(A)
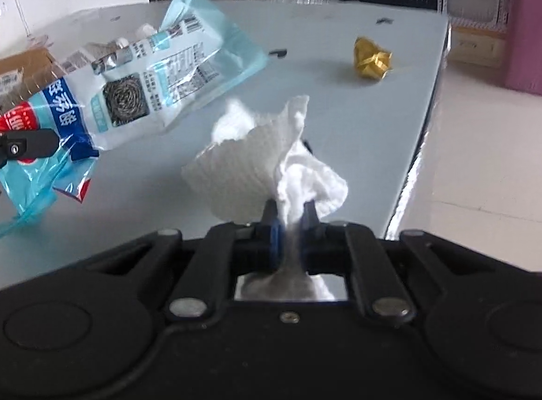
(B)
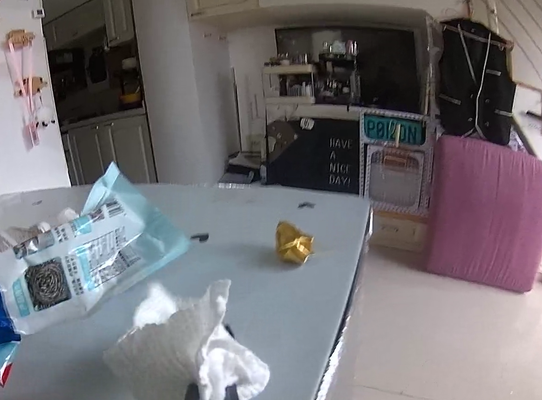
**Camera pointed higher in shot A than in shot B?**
no

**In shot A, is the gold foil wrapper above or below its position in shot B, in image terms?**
above

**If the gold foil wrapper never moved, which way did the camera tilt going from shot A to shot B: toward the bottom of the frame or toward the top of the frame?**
toward the top of the frame

